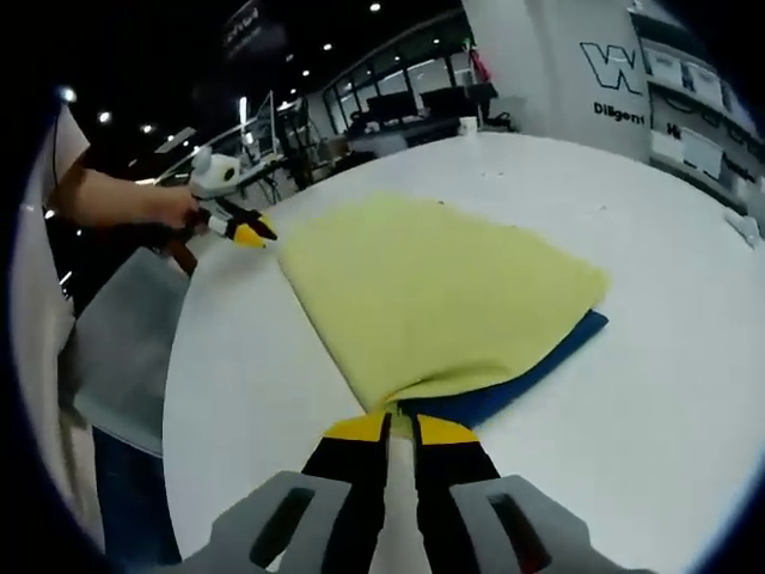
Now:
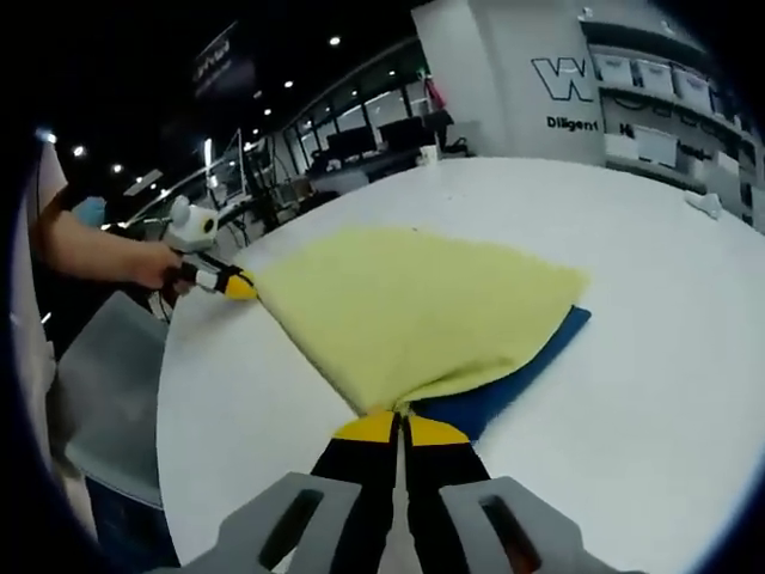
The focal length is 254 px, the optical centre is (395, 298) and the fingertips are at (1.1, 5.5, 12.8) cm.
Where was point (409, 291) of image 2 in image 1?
[423, 268]
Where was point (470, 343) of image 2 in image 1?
[477, 339]
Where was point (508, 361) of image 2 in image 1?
[508, 367]
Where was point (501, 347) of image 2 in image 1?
[508, 347]
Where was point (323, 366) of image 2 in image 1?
[331, 344]
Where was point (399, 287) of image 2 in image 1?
[415, 263]
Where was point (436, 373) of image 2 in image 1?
[439, 368]
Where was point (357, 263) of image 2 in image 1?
[378, 233]
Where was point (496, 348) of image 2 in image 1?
[504, 348]
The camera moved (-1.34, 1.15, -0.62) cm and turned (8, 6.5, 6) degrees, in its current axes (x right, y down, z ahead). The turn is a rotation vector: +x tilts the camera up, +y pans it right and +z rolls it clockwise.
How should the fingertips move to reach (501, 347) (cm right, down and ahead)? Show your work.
Match in image 1: (508, 347)
Lens distortion: small
Without the rotation = (508, 347) rotated by (-8, -6.5, -6) degrees = (484, 371)
Shift in y = 371 - 347 = 24 px
Pixels from centre = 371 - 298 = 73 px
Depth = (focal length * move down - pixels from centre * move ahead) / shift = (254 * 1.15 - 73 * (-0.62)) / 24 = (292.1 - (-45.26)) / 24 = 337.36 / 24 = 14.1 cm
Right of the camera ≈ 6.3 cm
Down from the camera ≈ 2.9 cm
Offset = (right, down, depth) - fingertips = (6.3, 2.9, 14.1) - (1.1, 5.5, 12.8) = (5.2, -2.6, 1.3) cm
If I closed now, would that point be between the fingertips? no
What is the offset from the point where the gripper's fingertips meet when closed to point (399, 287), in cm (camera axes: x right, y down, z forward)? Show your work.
Match in image 1: (415, 263)
Lens distortion: small
Without the rotation = (415, 263) rotated by (-8, -6.5, -6) degrees = (384, 298)
Shift in x = 384 - 399 = -15 px
Pixels from centre = 384 - 395 = -11 px
Depth = (focal length * move right - pixels from centre * move ahead) / shift = (254 * (-1.34) - (-11) * (-0.62)) / (-15) = (-340.36 - 6.82) / (-15) = -347.18 / (-15) = 23.1 cm
Right of the camera = (x - centre x) * depth / focal length = (399 - 395) * 23.1 / 254 = 0.4 cm
Down from the camera = (y - centre y) * depth / focal length = (287 - 298) * 23.1 / 254 = -1.0 cm
Offset = (right, down, depth) - fingertips = (0.4, -1.0, 23.1) - (1.1, 5.5, 12.8) = (-0.7, -6.5, 10.3) cm
If I closed now, would that point be between the fingertips? no
